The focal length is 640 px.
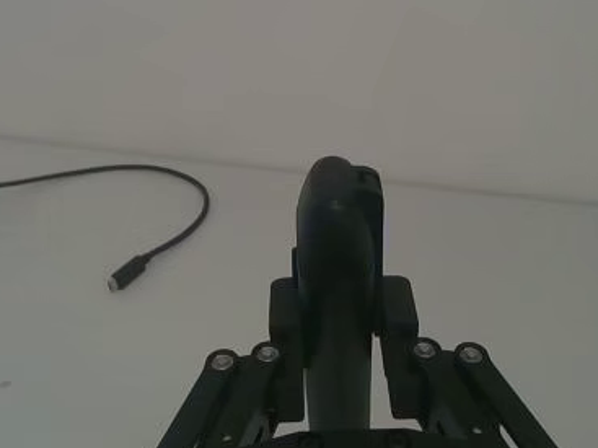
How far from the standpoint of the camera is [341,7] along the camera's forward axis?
55.1cm

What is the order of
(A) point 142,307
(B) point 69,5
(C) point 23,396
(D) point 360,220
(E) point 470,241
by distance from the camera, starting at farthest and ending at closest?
(B) point 69,5, (E) point 470,241, (A) point 142,307, (C) point 23,396, (D) point 360,220

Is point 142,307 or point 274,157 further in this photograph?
point 274,157

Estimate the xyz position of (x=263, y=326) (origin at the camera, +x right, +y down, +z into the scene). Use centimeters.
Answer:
(-2.4, 6.9, 44.3)

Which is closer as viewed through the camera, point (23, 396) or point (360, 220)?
point (360, 220)

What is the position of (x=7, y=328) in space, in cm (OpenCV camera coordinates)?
(-19.4, 6.9, 43.7)

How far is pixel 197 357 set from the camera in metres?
0.416

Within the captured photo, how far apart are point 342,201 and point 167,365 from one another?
29.0cm

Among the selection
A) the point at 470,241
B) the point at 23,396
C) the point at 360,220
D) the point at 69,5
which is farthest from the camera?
the point at 69,5

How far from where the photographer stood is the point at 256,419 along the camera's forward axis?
0.463 feet

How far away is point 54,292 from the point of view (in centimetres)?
46.8

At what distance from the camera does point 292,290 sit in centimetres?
17.1

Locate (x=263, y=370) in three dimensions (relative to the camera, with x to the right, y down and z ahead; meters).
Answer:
(-0.008, 0.033, 0.151)

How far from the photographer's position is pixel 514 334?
0.439 meters

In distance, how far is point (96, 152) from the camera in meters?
0.659

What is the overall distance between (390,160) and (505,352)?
256 millimetres

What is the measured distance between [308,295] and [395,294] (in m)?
0.024

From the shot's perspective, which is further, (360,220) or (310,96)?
(310,96)

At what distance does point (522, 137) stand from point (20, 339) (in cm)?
44.9

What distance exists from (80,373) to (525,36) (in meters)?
0.434

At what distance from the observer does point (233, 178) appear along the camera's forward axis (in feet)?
1.998

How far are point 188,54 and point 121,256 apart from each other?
217mm

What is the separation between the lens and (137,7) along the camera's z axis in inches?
23.25
